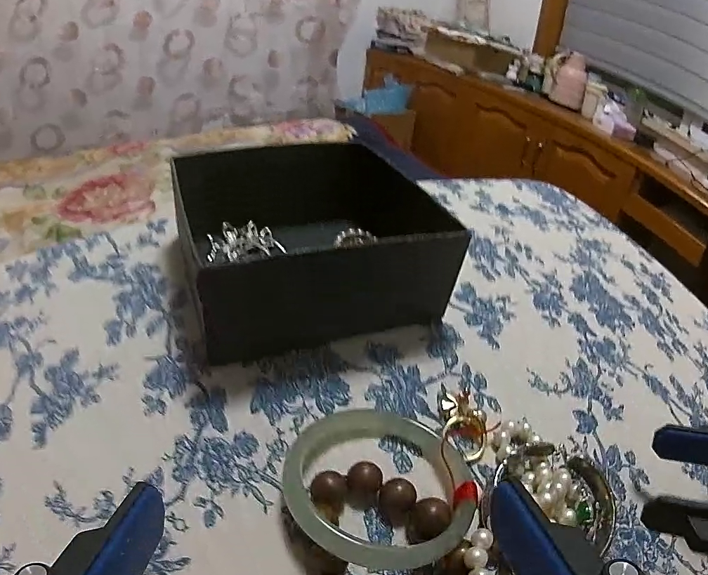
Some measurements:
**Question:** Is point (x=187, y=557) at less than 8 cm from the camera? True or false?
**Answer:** false

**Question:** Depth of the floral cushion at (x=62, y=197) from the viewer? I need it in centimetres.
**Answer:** ~91.2 cm

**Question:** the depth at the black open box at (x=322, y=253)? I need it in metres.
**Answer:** ~0.172 m

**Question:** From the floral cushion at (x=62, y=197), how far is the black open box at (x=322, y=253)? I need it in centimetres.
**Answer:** ~106.1 cm

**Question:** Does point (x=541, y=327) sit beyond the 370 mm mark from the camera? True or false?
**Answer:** false

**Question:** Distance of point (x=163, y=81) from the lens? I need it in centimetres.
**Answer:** ~168.0 cm

